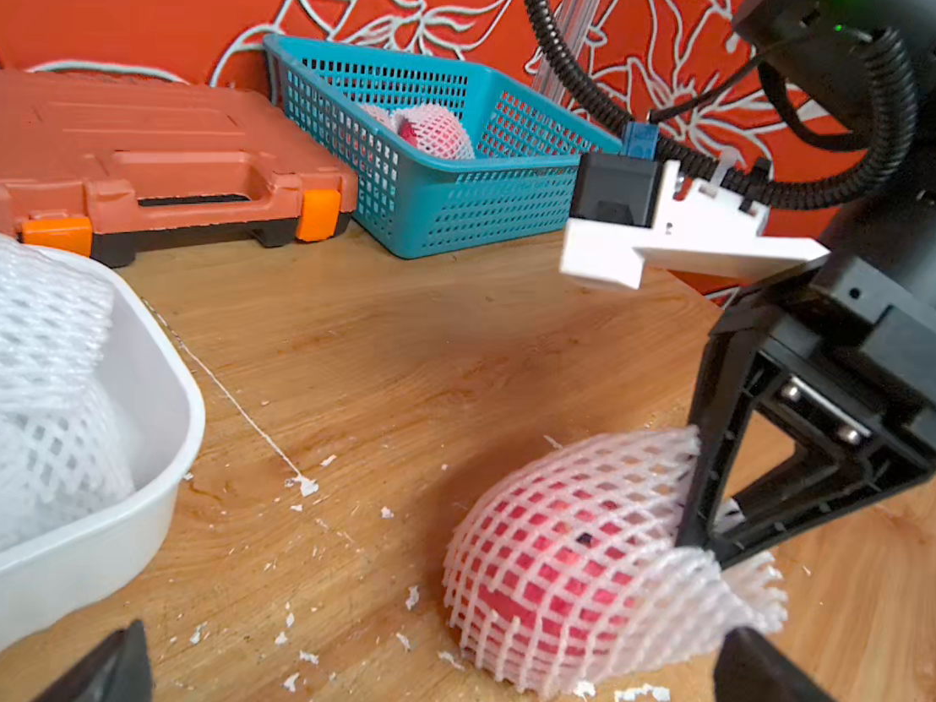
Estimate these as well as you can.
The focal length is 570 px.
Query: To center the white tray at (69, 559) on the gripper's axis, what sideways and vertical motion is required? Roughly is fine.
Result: You'd move 12 cm left and 6 cm down.
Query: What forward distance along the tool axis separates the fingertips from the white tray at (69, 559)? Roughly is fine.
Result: Approx. 7 cm.
